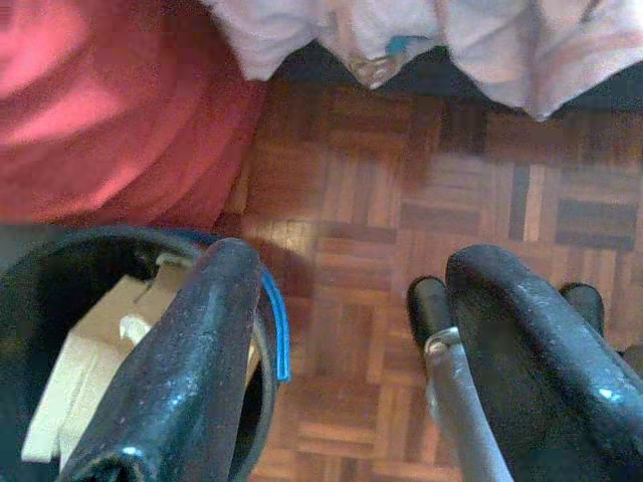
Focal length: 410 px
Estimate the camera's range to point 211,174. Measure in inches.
22 inches
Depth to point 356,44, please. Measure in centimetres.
38 centimetres
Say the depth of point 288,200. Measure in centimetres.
67 centimetres
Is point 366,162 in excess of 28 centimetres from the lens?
yes
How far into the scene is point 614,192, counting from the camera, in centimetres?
63 centimetres
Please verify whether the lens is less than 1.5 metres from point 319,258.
yes
